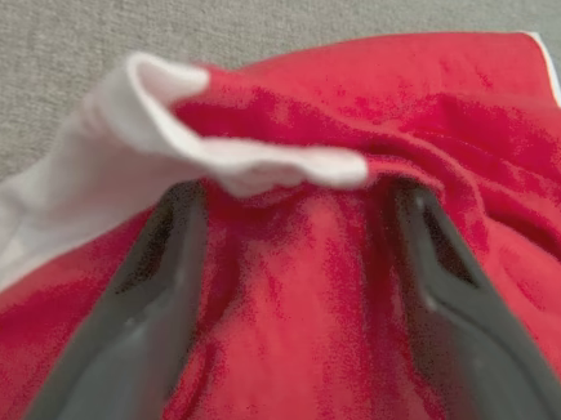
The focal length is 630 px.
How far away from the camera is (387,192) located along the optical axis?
10.5 cm

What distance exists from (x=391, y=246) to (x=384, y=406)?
2.4 centimetres

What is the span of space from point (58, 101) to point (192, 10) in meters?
0.054

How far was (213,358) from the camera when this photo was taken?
94 millimetres

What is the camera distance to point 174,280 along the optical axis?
8.5 centimetres

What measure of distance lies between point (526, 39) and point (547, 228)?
0.446ft

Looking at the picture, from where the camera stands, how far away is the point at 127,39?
17.4 cm

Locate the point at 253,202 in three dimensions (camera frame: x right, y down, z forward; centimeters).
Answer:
(-0.4, -0.1, 10.3)

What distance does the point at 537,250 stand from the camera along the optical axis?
14.8 centimetres

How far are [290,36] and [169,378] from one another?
0.485 ft

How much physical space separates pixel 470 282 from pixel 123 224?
0.180 feet

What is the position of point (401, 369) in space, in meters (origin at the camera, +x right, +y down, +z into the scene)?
(0.019, 0.025, 0.100)

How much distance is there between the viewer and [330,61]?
0.187 metres

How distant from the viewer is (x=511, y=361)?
0.074 m

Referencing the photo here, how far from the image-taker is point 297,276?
3.89 inches

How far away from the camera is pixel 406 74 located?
0.199 metres

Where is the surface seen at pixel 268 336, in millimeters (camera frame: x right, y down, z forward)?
(-2, 18, 94)
